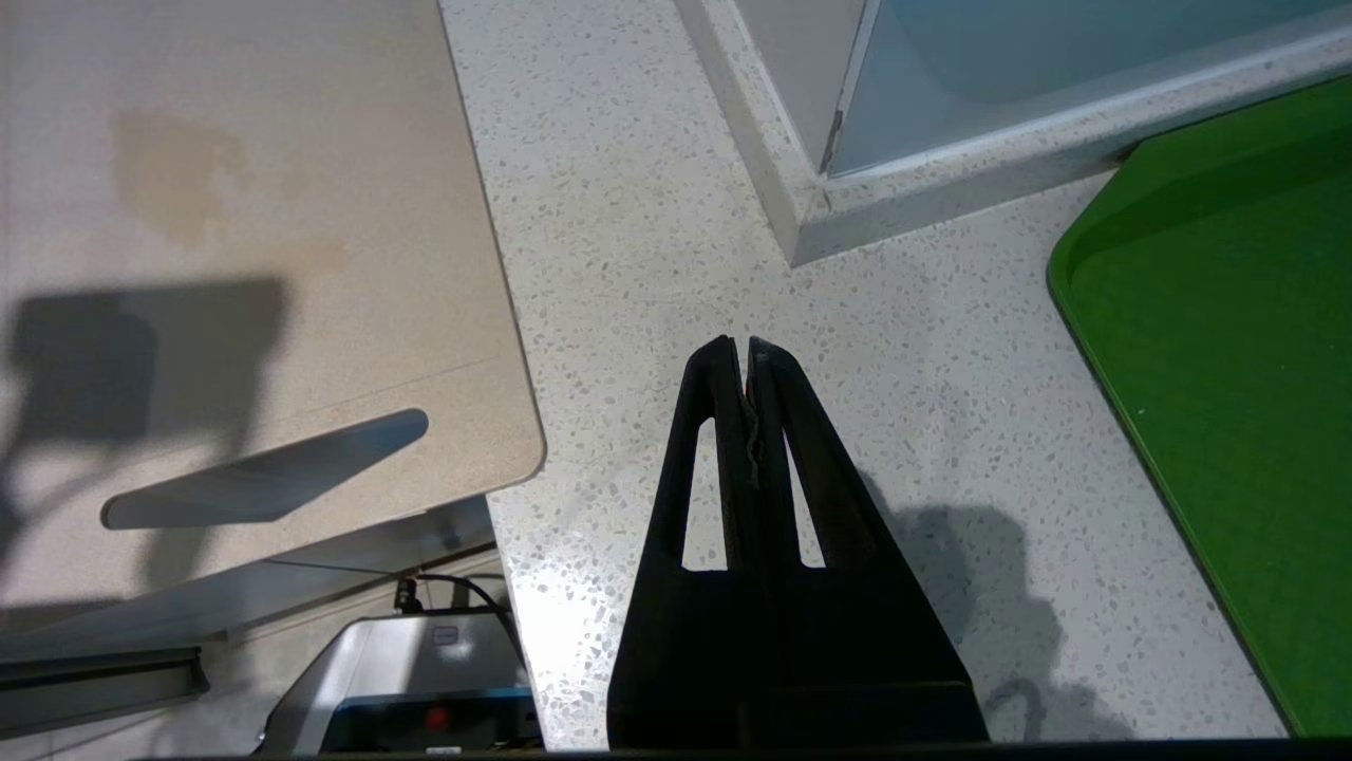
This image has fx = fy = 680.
**What's the grasp width for the slot handle @ (265, 482)? Use centimetres. Leave out the unit.**
3.3

**What is the true length of the slot handle @ (265, 482), not its size in pixels? Use centimetres. Leave out the unit.**
13.9

**How far into the scene is the slot handle @ (265, 482), counting from the camera? Use centimetres. Leave out the unit.**
31.9

